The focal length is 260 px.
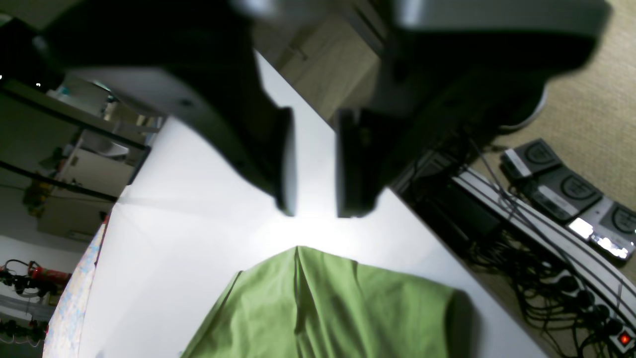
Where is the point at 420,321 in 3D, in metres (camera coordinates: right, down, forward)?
(0.051, 0.071, 0.135)

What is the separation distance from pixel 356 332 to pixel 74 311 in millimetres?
987

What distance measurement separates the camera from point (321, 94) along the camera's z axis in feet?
5.444

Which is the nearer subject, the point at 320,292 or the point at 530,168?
the point at 320,292

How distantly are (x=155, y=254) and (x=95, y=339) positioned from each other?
0.812ft

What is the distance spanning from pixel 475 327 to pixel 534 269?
723mm

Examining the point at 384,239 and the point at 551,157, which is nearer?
the point at 384,239

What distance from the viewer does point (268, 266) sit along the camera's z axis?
0.734ft

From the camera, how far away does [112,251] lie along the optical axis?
27.91 inches

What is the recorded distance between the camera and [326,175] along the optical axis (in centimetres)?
23.6

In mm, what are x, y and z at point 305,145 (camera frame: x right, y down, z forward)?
(-13, -36, 277)

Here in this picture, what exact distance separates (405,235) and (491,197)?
731 mm

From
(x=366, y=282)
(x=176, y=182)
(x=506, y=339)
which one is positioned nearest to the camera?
(x=506, y=339)

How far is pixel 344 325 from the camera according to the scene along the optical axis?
161mm

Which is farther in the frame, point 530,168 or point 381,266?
point 530,168

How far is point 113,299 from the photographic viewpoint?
1.807 ft

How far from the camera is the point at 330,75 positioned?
1669 mm

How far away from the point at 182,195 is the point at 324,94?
1288mm

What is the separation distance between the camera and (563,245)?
62.1 centimetres

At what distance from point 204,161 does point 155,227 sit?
178 mm

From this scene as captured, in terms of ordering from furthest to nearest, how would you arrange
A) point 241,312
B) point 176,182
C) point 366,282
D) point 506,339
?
1. point 176,182
2. point 241,312
3. point 366,282
4. point 506,339

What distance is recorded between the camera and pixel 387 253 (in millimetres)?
167

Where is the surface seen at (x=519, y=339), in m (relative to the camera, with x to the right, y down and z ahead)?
(0.085, 0.068, 0.114)
